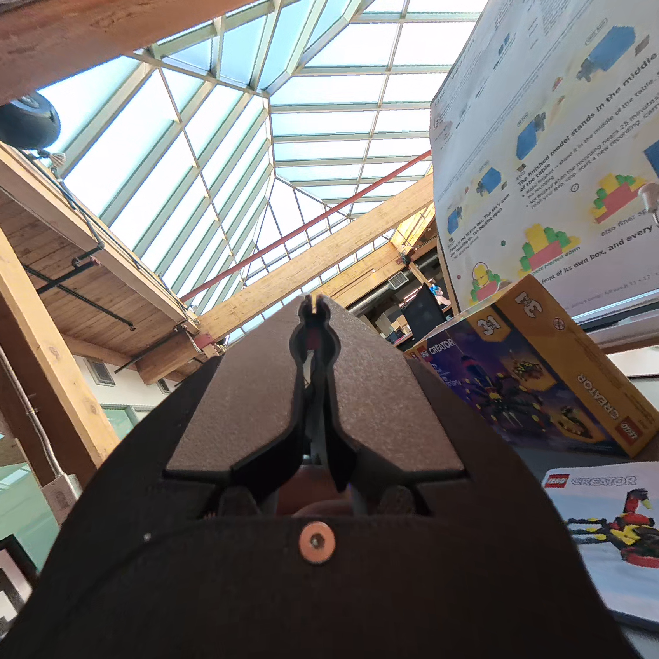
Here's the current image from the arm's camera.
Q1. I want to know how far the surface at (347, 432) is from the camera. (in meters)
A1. 0.073 meters.

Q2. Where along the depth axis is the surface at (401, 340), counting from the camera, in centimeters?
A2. 459.9 centimeters.

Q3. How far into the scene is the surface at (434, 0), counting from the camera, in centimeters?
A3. 457.5 centimeters.

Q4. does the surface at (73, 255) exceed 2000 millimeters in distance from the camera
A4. Yes.

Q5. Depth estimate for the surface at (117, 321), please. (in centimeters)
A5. 410.8 centimeters.

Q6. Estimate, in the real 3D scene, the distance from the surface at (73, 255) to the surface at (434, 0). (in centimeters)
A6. 591.1 centimeters.

